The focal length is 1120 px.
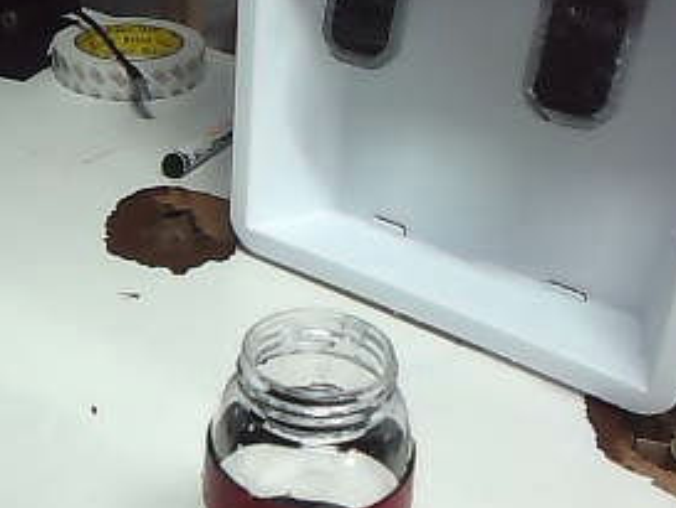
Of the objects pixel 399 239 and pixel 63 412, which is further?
pixel 399 239

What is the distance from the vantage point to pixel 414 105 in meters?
0.582

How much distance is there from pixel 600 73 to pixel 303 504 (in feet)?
0.785

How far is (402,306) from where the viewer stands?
58.2 centimetres

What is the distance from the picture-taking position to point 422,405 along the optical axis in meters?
0.525

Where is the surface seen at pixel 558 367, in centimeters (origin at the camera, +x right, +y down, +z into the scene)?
(10.2, 5.3, 53.9)

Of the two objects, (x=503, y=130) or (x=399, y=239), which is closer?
(x=503, y=130)

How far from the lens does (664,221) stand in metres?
0.527

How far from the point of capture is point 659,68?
49.4 cm

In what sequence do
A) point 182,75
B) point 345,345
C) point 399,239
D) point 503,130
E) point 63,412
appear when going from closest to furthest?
point 345,345, point 63,412, point 503,130, point 399,239, point 182,75

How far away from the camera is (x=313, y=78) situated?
595 mm

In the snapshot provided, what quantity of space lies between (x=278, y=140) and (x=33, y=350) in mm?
174

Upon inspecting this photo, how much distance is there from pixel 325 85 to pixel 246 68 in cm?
4.5

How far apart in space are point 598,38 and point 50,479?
28.6 centimetres

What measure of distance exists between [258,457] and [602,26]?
0.244 m

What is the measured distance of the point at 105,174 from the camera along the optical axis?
0.712 metres

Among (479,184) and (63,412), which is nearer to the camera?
(63,412)

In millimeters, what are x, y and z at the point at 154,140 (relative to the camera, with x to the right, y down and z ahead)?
(-125, -78, 765)

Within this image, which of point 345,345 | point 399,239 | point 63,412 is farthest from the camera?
point 399,239

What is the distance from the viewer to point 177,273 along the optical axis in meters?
0.611

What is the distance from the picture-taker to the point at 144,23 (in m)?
0.909

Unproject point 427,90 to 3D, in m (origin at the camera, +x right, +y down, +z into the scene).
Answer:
(0.044, -0.082, 0.574)

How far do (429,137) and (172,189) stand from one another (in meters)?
0.188
